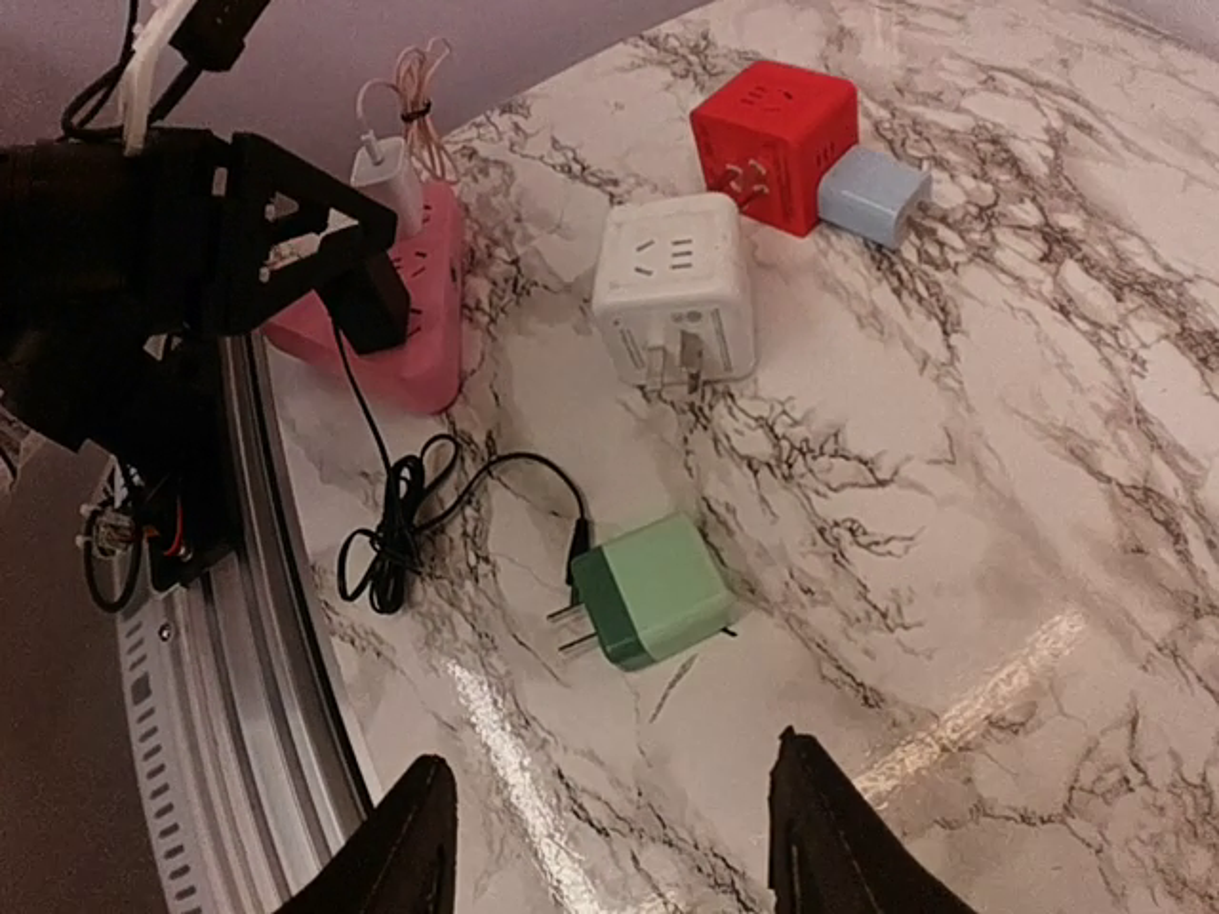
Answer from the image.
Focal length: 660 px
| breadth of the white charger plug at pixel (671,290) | 2in. |
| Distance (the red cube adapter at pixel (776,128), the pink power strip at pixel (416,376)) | 8in. |
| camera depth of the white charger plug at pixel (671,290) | 9in. |
